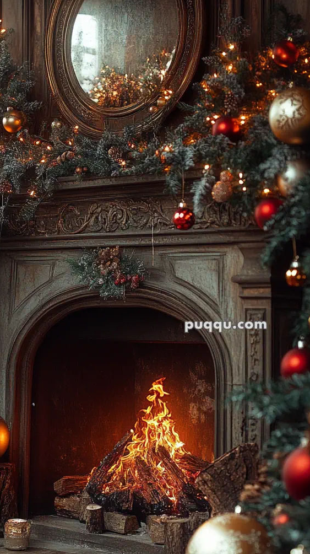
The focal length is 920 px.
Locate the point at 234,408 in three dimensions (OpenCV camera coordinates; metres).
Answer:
(0.37, 0.61, 4.23)

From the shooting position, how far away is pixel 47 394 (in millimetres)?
5229

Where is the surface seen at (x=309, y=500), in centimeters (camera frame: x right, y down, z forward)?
(49, 70, 288)

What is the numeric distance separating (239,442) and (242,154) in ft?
4.28

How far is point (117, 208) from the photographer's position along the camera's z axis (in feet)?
15.4

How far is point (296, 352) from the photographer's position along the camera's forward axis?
3524 mm

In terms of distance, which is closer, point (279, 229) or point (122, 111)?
point (279, 229)

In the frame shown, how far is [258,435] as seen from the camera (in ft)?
13.6

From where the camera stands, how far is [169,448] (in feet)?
16.1

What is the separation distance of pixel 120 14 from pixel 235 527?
2.79m

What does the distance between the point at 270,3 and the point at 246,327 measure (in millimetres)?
1495

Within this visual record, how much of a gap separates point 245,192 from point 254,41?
2.64 feet

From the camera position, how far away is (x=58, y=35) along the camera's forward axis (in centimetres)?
504

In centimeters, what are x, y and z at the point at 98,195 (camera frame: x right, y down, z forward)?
(-29, -41, 472)

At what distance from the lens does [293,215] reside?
3.63 m

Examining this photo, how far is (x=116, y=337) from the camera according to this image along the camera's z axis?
5076mm

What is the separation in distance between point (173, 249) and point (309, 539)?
1966 millimetres

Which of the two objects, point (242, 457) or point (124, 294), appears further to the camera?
point (124, 294)

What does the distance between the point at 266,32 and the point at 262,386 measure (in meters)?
1.80

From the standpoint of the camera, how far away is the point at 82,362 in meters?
5.38
